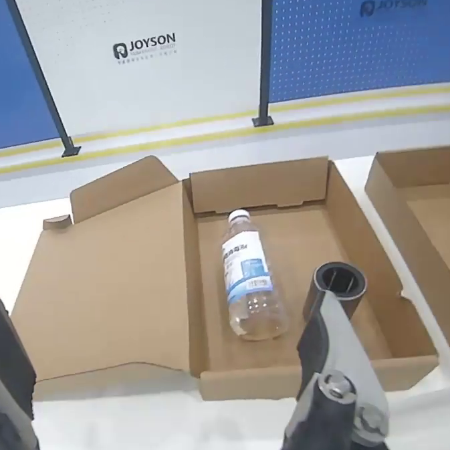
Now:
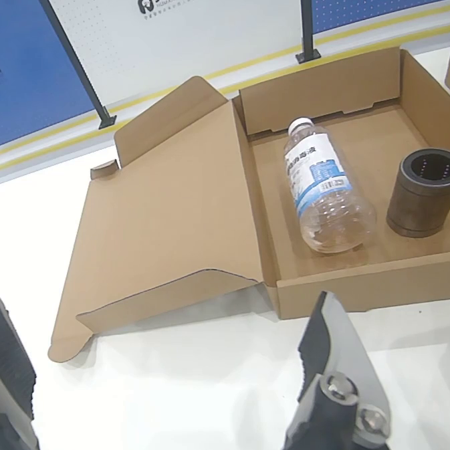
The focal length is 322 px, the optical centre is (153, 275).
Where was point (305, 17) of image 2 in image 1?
[263, 87]
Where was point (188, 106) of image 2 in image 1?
[142, 180]
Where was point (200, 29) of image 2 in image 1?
[169, 82]
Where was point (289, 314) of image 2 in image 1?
[213, 397]
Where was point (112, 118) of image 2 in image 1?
[76, 149]
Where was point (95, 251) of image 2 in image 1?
[38, 310]
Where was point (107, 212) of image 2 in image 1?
[55, 270]
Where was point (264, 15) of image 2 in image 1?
[227, 79]
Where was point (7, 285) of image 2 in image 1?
out of view
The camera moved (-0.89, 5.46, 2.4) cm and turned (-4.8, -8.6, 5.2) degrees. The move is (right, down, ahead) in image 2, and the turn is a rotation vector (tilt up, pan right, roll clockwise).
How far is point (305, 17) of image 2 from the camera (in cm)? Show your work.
Match in image 1: (263, 87)
Lens distortion: too large to triangulate
Depth ≈ 186.1 cm
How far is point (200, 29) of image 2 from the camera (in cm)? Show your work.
Match in image 1: (169, 82)
Lens distortion: too large to triangulate
Depth ≈ 199.2 cm
